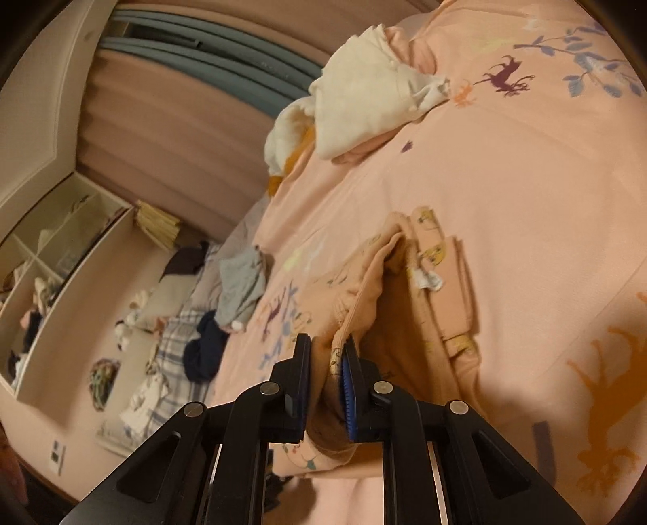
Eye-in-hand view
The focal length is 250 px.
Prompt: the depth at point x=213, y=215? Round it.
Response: Approximately 162 cm.

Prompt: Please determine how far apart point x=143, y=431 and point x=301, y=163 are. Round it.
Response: Approximately 115 cm.

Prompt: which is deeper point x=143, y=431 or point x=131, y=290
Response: Point x=131, y=290.

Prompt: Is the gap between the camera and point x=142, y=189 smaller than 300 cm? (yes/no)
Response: Yes.

